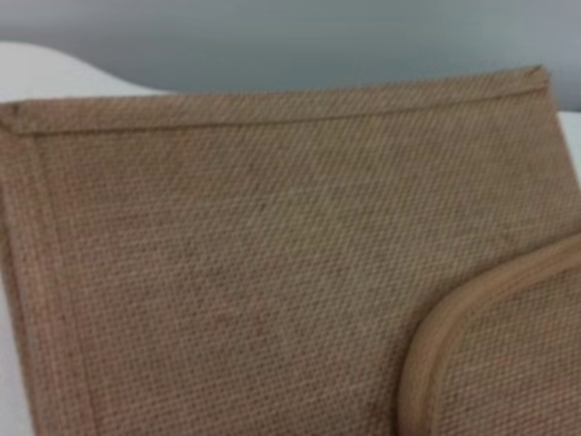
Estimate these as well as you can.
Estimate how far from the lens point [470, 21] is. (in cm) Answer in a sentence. The estimated depth of point [470, 21] from the camera is 34.9 cm.
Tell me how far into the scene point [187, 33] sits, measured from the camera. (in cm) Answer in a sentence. In camera coordinates, point [187, 33] has a depth of 31.8 cm.
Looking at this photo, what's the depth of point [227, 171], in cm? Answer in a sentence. The image puts point [227, 171] at a depth of 24.5 cm.
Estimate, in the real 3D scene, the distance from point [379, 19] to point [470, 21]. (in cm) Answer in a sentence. In the real scene, point [379, 19] and point [470, 21] are separated by 6.2 cm, point to point.
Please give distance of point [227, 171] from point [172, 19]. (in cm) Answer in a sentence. The 3D distance between point [227, 171] and point [172, 19] comes to 11.5 cm.
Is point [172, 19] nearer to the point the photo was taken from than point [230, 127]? no
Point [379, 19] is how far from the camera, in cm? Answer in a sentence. From the viewpoint of this photo, point [379, 19] is 33.4 cm away.
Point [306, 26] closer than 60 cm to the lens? yes
